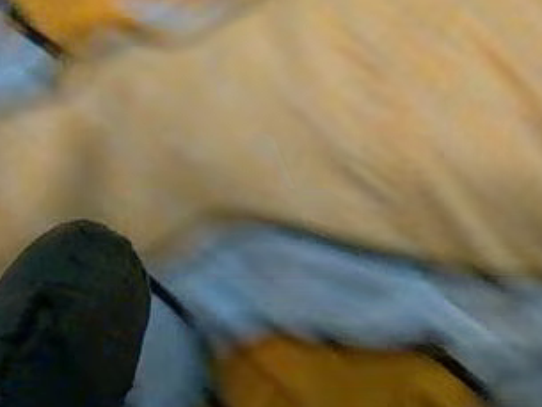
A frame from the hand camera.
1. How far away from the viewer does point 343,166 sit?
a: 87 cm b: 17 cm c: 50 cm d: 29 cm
d: 29 cm
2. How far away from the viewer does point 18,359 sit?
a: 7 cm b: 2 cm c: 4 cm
a: 7 cm
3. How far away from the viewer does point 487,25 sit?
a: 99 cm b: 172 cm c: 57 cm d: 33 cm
d: 33 cm
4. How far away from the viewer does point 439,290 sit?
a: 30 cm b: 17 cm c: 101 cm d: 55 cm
a: 30 cm
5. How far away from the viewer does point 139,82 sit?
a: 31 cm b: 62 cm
a: 31 cm
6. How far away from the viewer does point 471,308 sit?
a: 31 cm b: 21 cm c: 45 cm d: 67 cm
a: 31 cm
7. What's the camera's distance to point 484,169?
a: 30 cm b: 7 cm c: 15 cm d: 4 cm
a: 30 cm
